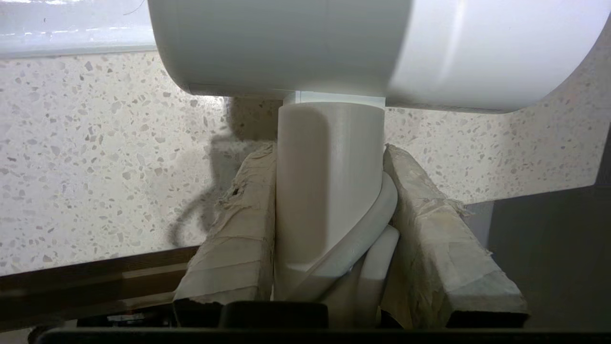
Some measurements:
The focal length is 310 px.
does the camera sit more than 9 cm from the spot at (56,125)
yes

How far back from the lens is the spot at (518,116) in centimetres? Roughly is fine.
24 cm

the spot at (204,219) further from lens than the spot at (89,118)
yes

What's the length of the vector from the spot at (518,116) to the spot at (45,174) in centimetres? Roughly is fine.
34 cm

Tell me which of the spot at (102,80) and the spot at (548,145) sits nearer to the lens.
the spot at (102,80)

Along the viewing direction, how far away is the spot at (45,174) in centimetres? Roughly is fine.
19 cm

